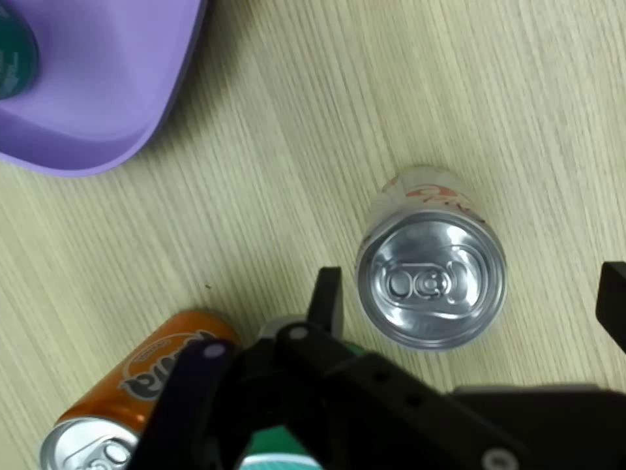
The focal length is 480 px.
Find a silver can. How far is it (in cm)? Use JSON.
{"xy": [430, 256], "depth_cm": 16.6}
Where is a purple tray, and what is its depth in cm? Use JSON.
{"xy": [68, 129], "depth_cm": 26.9}
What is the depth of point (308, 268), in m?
0.29
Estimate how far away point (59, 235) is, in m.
0.29
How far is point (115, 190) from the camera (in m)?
0.28
